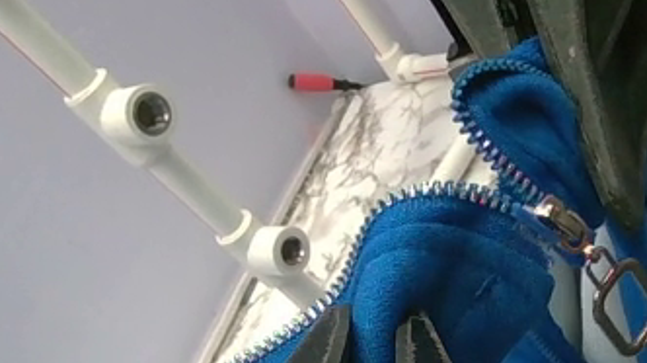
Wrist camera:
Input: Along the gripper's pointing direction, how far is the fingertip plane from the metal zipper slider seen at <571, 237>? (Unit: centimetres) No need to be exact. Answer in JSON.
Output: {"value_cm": 2}
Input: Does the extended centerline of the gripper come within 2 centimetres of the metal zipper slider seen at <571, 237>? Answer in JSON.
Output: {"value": false}
